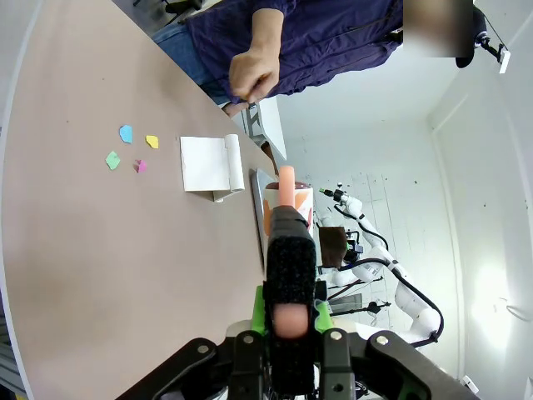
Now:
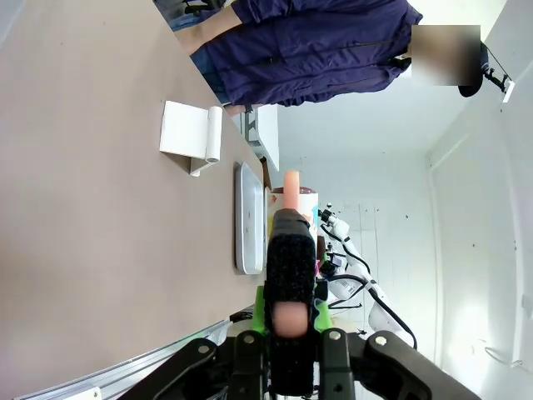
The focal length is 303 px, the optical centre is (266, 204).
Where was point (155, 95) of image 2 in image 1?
[169, 135]
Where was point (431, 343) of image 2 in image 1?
[454, 303]
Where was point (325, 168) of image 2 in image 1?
[328, 144]
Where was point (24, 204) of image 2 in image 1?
[77, 300]
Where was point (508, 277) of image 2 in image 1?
[522, 234]
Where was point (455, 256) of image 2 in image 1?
[467, 216]
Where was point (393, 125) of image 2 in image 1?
[391, 93]
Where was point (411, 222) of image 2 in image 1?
[420, 187]
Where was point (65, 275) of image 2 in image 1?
[128, 347]
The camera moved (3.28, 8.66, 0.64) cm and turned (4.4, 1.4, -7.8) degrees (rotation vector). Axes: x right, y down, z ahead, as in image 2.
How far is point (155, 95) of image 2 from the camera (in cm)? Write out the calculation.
Match in image 1: (169, 135)
Lens distortion: too large to triangulate
Depth by eye ~ 47.2 cm
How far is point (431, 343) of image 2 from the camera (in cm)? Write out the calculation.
Match in image 1: (454, 303)
Lens distortion: too large to triangulate
Depth by eye ~ 318.2 cm
